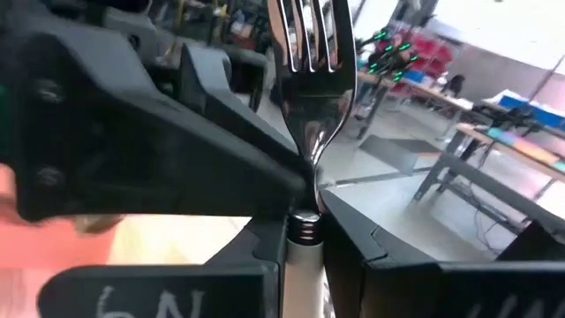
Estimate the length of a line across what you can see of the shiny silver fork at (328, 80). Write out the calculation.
True size ≈ 2.6 cm
Edges: (278, 87), (356, 77)
Size in pixels = √((356 - 278)² + (87 - 77)²) = 79 px
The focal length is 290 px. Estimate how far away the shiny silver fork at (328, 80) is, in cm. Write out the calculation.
Depth = focal length × true size / size in pixels = 290 × 2.6 / 79 = 9.5 cm
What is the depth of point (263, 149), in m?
0.094
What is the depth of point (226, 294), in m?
0.035
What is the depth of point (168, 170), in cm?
8.0
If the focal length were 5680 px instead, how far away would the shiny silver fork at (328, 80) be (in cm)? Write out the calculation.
Depth = focal length × true size / size in pixels = 5680 × 2.6 / 79 = 186.9 cm
